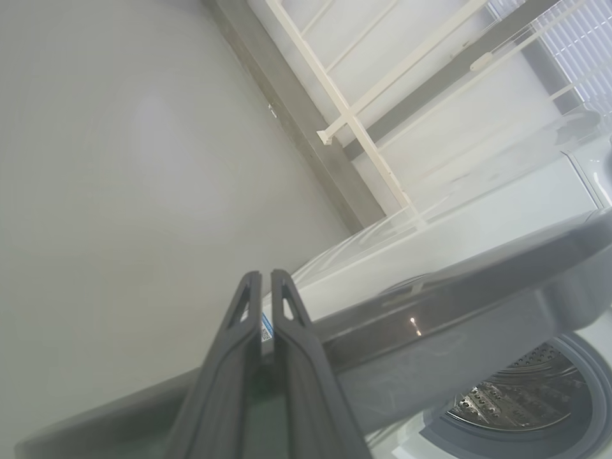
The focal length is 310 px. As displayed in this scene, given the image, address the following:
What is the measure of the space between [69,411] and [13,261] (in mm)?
290

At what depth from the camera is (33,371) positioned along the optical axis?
45.5cm

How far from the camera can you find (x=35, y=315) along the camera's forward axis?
497 millimetres

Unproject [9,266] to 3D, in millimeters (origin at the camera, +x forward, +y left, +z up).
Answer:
(505, 539, -67)

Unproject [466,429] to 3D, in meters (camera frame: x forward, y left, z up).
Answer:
(0.571, -0.297, -0.368)

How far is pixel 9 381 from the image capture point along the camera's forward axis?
0.43 metres

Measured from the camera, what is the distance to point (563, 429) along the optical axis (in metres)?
0.47

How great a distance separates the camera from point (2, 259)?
0.50 meters

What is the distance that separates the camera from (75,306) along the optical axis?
1.816 ft

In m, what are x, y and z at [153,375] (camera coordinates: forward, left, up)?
(0.584, 0.305, -0.294)

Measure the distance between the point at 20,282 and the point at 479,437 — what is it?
2.885ft

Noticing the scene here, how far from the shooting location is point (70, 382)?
0.48 m

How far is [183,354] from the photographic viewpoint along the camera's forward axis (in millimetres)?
656

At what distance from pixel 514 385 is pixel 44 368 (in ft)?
2.57

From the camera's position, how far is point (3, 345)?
444 millimetres
